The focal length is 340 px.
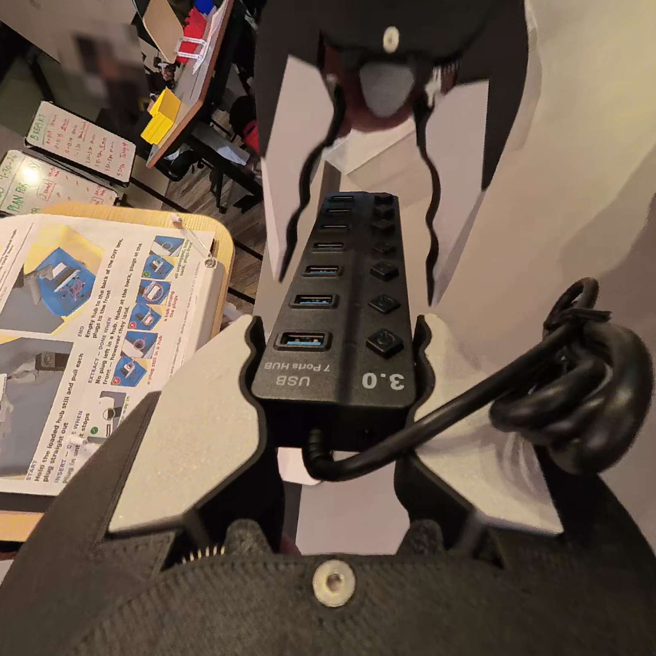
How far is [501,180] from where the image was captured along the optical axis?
0.36 metres

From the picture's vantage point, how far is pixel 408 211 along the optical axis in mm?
442

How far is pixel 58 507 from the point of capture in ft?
0.20

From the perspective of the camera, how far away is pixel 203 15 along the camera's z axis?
2.64m

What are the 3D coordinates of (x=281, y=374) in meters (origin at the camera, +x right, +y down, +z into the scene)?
(-0.012, 0.013, 0.094)

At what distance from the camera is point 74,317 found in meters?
0.35

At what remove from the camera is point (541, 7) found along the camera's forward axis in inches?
15.87

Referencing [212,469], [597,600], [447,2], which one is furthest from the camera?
[447,2]

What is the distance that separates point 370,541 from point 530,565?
322mm

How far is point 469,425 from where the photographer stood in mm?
77

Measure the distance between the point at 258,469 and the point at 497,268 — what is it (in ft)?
1.08

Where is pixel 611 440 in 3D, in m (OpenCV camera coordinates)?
(0.044, 0.018, 0.050)

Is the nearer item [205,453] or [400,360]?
[205,453]

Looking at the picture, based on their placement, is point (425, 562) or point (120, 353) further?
point (120, 353)

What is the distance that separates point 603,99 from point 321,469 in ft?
1.38

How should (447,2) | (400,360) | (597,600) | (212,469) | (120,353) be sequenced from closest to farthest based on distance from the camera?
(597,600)
(212,469)
(400,360)
(447,2)
(120,353)

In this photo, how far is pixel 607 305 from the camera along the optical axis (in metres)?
0.26

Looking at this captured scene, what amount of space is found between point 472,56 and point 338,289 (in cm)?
10.6

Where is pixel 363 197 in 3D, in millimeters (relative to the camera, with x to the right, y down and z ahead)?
(21, -72, 196)

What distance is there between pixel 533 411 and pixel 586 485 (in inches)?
0.85

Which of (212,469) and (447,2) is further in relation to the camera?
(447,2)

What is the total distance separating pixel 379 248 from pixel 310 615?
0.13 m

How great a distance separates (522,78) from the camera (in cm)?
13.7
